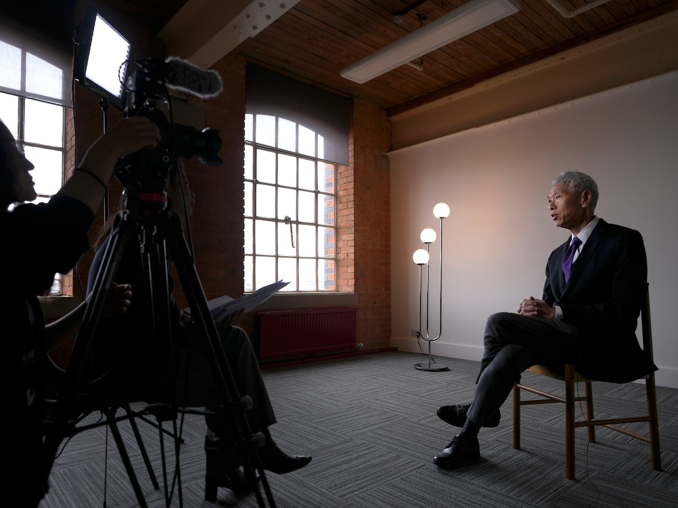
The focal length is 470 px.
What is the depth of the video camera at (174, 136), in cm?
110.4
